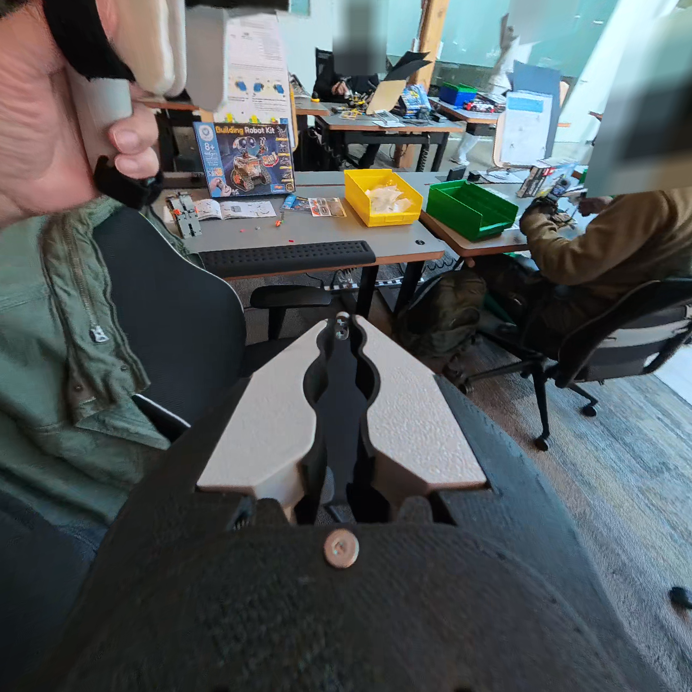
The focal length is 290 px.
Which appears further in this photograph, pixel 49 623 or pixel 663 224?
pixel 663 224

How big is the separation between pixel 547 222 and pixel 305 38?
4.875 m

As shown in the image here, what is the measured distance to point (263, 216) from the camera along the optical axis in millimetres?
1047

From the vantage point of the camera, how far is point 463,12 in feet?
12.598

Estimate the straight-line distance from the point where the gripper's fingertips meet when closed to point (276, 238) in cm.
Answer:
90.7

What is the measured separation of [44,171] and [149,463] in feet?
1.591

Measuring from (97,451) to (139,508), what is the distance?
527 mm

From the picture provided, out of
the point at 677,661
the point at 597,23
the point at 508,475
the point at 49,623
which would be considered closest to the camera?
the point at 508,475

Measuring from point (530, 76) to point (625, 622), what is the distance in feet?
7.401

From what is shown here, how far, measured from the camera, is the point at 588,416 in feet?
4.819

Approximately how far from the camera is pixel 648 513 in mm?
1180

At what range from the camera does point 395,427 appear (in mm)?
77

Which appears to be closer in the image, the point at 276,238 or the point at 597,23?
the point at 276,238

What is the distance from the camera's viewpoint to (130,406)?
0.449 metres

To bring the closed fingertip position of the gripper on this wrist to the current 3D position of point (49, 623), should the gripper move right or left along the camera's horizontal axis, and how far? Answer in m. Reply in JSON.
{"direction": "left", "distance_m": 0.310}

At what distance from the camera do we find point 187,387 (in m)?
0.544

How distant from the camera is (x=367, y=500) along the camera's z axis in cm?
67.3

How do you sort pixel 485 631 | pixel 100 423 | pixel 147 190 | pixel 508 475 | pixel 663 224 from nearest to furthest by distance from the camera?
pixel 485 631, pixel 508 475, pixel 147 190, pixel 100 423, pixel 663 224

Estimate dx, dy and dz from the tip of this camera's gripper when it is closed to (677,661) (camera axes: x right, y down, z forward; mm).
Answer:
(1016, 979, 735)

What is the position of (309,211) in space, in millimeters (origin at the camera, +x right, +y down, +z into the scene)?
(-138, -513, 1109)

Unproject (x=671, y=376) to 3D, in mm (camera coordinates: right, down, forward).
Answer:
(1928, 182, 1719)

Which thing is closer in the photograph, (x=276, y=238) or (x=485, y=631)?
(x=485, y=631)

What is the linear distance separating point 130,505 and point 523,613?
2.89 inches

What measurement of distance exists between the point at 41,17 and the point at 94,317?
13.82 inches

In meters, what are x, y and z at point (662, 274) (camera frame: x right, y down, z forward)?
(0.938, -0.212, 0.860)

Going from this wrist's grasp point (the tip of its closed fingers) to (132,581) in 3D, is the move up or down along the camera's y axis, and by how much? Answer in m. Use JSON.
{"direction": "down", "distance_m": 0.053}

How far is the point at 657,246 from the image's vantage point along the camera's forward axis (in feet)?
2.628
